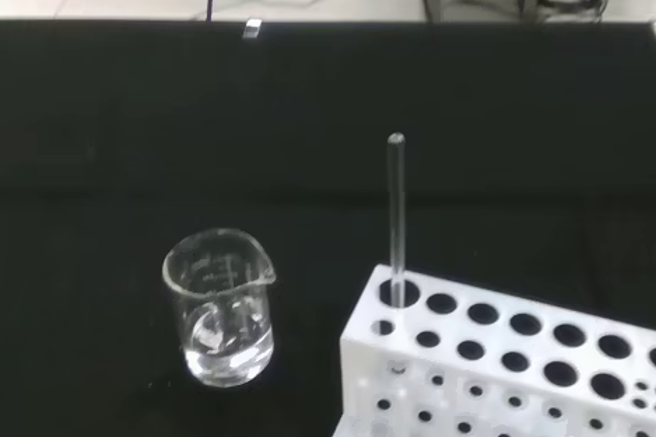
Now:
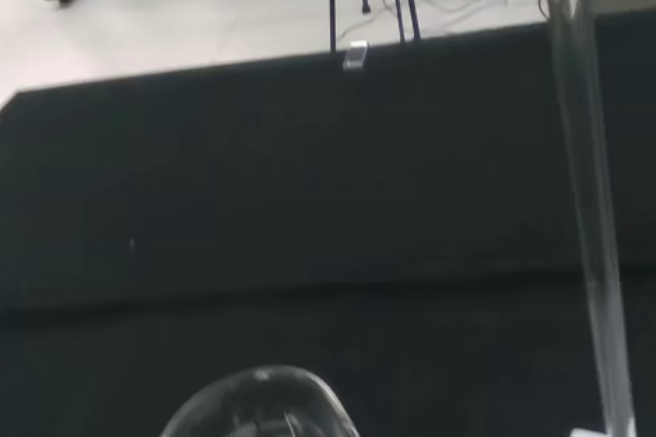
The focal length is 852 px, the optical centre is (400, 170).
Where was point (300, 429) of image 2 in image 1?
[234, 263]
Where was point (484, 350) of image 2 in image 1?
[332, 237]
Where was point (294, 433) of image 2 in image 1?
[229, 265]
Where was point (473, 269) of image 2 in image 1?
[329, 189]
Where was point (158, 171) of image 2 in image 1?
[105, 101]
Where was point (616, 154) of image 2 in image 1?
[426, 125]
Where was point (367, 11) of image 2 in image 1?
out of view
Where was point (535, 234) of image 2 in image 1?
[369, 171]
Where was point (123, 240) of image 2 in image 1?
[85, 149]
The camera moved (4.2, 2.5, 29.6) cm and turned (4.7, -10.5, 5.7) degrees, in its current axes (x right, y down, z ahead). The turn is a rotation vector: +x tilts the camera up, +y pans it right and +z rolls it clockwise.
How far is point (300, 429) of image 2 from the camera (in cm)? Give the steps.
Same point in image 1: (234, 263)
Lens distortion: small
With the camera's turn undone = (234, 263) rotated by (-4.7, 10.5, -5.7) degrees = (404, 341)
Shift in x = 404 - 300 = 104 px
Pixels from centre = 404 - 400 = 4 px
Depth = (focal length * move right - pixels from centre * move ahead) / shift = (852 * 4.2 - 4 * 29.6) / 104 = (3578.4 - 118.4) / 104 = 3460 / 104 = 33.3 cm
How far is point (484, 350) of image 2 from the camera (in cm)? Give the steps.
Same point in image 1: (332, 237)
Lens distortion: small
With the camera's turn undone = (332, 237) rotated by (-4.7, 10.5, -5.7) degrees = (499, 307)
Shift in y = 307 - 350 = -43 px
Pixels from centre = 307 - 170 = 137 px
Depth = (focal length * move down - pixels from centre * move ahead) / shift = (852 * 2.5 - 137 * 29.6) / (-43) = (2130 - 4055.2) / (-43) = -1925.2 / (-43) = 44.8 cm
